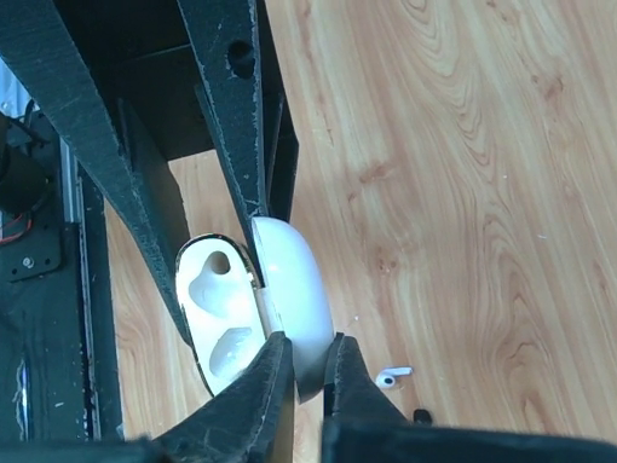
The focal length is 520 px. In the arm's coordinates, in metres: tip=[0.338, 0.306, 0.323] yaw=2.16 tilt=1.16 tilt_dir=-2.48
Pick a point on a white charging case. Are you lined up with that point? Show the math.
White charging case: pixel (236, 311)
Spot straight below the gripper: (381, 405)
Gap right in the image: about -0.019 m
Gap up in the image: about 0.011 m
Image right, in the arm's axes = (cos(yaw), sin(yaw)) = (cos(2.16), sin(2.16)) = (-0.556, 0.831)
Image up, in the arm's axes = (-sin(yaw), cos(yaw)) = (-0.831, -0.556)
Move = gap right * image right + gap up * image up = -0.019 * (-0.556, 0.831) + 0.011 * (-0.831, -0.556) = (0.001, -0.022) m
Goal = tip + move = (0.338, 0.306) + (0.001, -0.022) = (0.339, 0.284) m
Length of the move = sqrt(0.001^2 + (-0.022)^2) = 0.022 m
Lined up (within 0.02 m)? 0.022 >= 0.02, so no
